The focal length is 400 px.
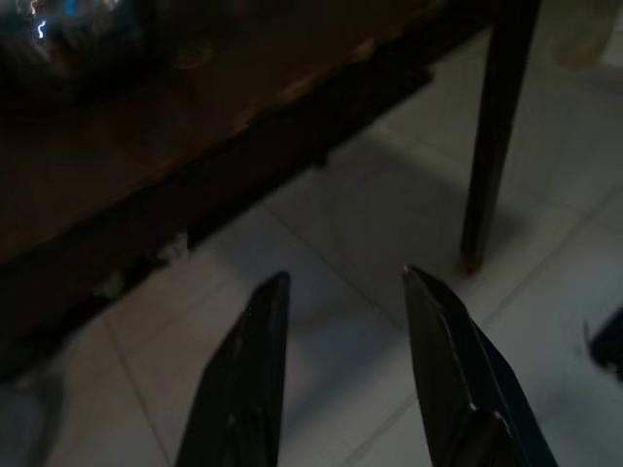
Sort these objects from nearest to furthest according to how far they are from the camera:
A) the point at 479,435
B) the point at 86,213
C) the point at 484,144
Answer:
the point at 479,435
the point at 86,213
the point at 484,144

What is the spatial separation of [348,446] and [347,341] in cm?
19.7

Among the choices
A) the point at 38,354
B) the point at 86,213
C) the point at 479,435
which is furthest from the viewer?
the point at 38,354

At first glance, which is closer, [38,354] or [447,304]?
[447,304]

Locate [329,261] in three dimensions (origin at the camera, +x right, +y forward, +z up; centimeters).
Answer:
(3.7, 96.5, -6.6)

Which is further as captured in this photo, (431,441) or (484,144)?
(484,144)

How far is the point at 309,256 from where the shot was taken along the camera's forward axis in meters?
0.987

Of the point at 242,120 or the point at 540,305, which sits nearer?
the point at 242,120

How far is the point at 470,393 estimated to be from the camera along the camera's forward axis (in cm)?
6.8

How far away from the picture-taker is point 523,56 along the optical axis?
1.819 feet

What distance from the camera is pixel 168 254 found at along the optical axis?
3.532 ft

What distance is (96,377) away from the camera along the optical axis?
89.0cm

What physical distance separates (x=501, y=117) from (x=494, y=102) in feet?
0.097

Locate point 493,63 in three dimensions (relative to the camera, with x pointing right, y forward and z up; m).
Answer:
(0.259, 0.571, 0.246)

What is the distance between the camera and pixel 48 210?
0.919 feet

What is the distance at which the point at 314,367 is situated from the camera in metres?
0.819

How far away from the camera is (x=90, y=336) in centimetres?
95.0

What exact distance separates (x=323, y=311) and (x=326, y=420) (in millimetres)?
224

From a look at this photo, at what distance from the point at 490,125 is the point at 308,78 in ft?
1.395

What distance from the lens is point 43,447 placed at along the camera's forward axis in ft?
2.697

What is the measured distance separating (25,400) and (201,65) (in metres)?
0.879

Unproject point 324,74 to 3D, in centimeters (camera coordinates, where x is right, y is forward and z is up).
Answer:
(0.9, 33.5, 13.5)

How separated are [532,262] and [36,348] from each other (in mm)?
1129
